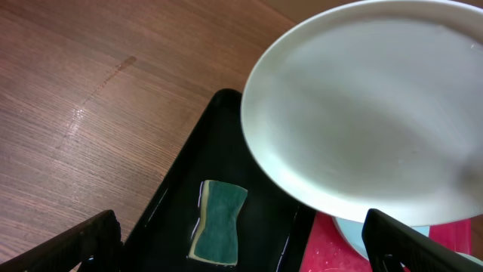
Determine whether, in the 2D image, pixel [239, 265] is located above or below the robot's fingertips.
Below.

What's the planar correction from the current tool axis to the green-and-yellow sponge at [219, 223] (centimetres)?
2.6 centimetres left and 14.5 centimetres down.

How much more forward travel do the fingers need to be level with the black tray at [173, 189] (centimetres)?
17.1 centimetres.

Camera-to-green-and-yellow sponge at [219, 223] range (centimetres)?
28.6 centimetres.

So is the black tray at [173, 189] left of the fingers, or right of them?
Left.

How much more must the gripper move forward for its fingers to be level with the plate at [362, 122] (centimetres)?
10.6 centimetres.

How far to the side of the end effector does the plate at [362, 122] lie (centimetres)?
9.5 centimetres right.

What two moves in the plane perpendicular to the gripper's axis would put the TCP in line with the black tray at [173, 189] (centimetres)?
8.4 centimetres left and 11.9 centimetres down.

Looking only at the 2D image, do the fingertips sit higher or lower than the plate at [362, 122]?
Lower.

